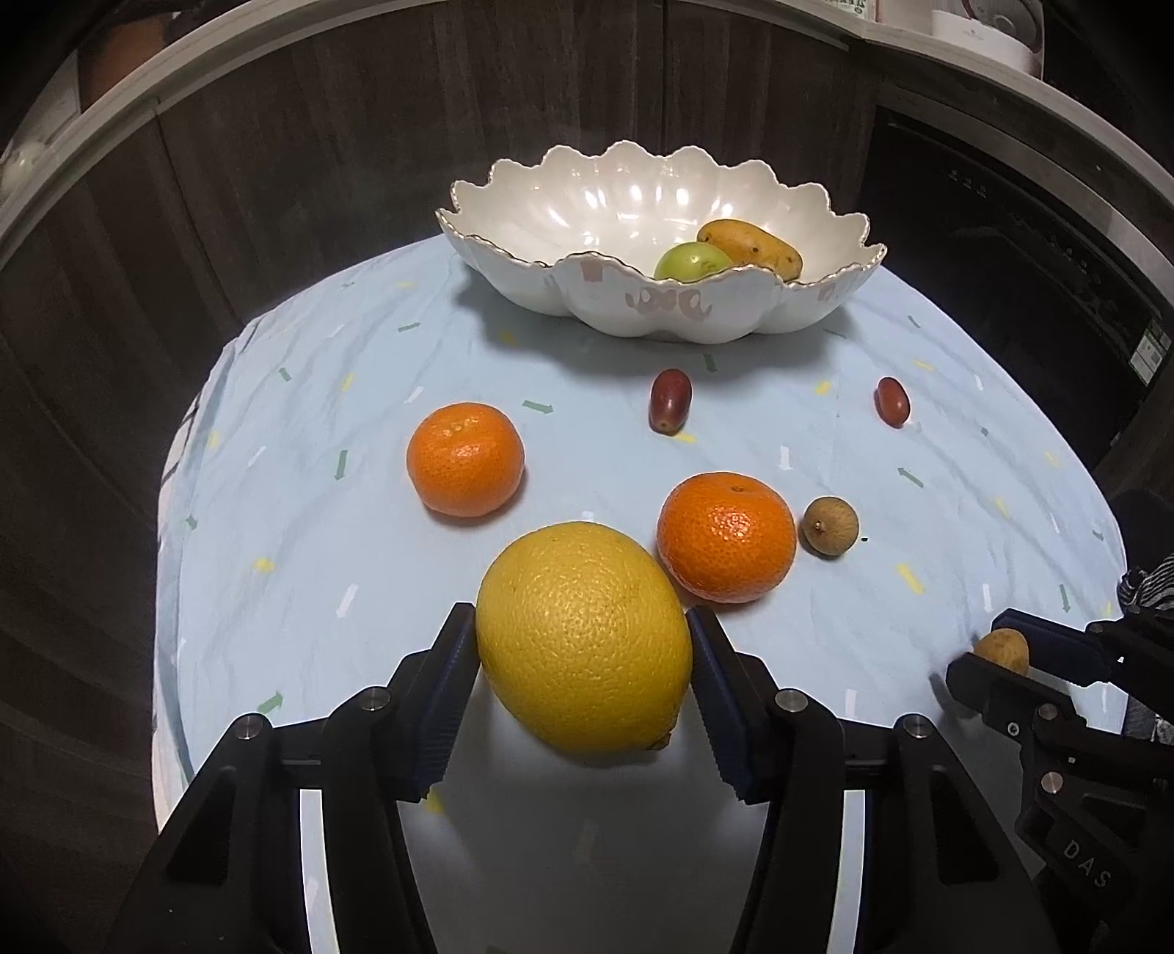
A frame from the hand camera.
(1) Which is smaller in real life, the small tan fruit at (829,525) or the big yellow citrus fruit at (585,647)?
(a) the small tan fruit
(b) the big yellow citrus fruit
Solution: a
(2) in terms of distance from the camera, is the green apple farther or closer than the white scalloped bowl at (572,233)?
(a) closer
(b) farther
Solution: a
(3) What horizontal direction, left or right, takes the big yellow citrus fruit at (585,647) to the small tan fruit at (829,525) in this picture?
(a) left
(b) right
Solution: b
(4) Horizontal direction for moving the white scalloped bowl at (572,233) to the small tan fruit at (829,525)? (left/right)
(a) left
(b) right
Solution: b
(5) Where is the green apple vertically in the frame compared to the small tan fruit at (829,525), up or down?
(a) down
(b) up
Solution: b
